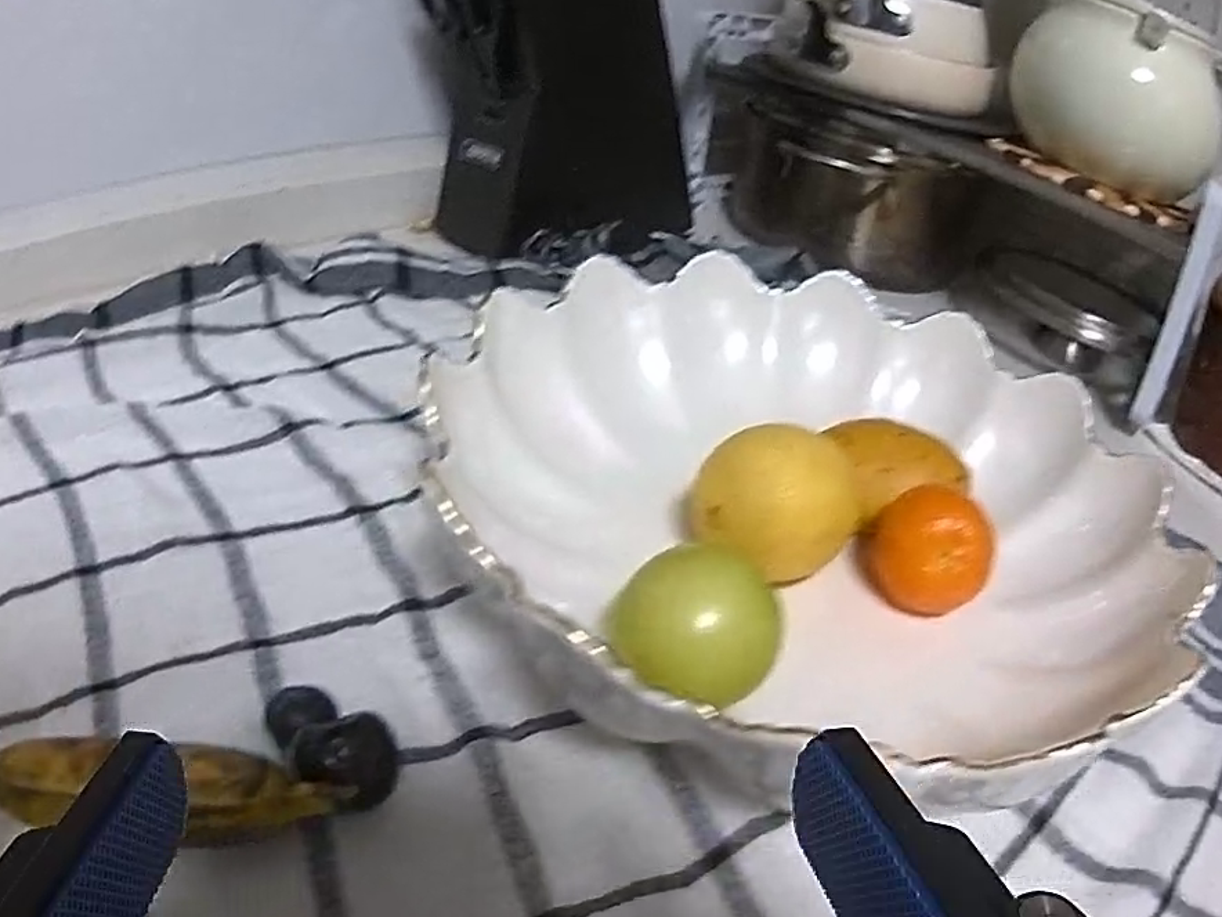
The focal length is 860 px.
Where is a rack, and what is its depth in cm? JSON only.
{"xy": [1077, 191], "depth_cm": 39.9}
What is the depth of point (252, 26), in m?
0.464
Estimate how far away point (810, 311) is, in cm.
37.4
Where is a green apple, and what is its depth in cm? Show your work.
Location: (696, 625)
Opposite edges: (639, 568), (757, 687)
Size in the image = √((757 - 639)² + (687 - 568)²) = 168 px
Real size ≈ 4.8 cm
Distance = focal length · real size / size in the image = 860 · 4.8 / 168 = 24.6 cm
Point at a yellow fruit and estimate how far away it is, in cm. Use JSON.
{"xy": [774, 502], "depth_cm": 26.3}
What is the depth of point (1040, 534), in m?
0.299
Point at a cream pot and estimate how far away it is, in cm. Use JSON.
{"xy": [1119, 101], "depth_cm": 37.5}
